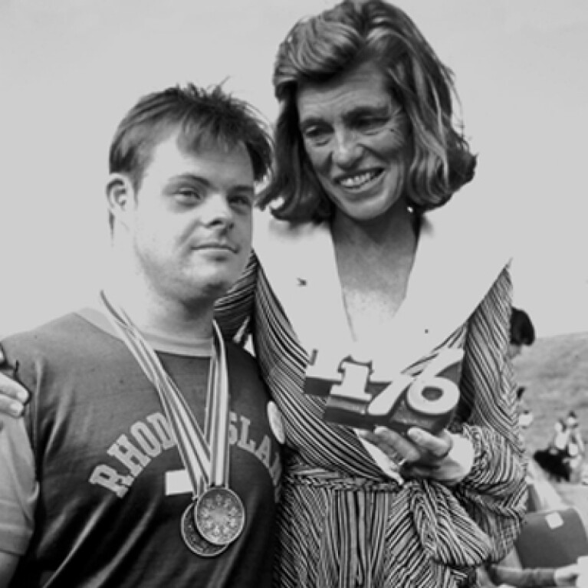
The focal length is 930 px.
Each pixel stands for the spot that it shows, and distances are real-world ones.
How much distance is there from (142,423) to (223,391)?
13 centimetres

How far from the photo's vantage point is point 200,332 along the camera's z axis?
1.25m

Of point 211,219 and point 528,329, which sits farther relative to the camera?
point 528,329

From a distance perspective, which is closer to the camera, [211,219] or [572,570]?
[211,219]

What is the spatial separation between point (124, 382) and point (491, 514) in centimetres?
57

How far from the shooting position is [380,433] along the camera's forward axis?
3.65ft

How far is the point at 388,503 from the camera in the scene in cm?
127

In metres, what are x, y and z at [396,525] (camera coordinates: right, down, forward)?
(0.14, 0.31, 1.26)

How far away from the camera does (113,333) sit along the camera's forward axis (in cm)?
118

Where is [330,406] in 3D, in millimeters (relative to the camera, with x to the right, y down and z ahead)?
(43, 135, 1117)

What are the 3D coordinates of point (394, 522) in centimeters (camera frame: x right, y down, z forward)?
(14, 31, 126)

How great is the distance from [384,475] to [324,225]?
16.1 inches

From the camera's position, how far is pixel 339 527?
126 cm

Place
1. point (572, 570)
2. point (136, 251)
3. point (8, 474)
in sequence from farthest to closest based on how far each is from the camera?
point (572, 570), point (136, 251), point (8, 474)

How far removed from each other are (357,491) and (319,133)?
52 cm

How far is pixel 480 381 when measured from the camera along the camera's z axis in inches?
54.3

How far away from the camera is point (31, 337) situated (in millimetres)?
1138

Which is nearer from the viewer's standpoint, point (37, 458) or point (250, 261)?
point (37, 458)

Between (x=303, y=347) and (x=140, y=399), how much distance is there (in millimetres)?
275

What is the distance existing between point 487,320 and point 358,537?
0.38 meters

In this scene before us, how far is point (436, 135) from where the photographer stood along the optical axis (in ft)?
4.60

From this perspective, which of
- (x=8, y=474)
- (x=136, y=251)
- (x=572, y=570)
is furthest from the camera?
(x=572, y=570)

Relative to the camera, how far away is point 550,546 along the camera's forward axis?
2.87m
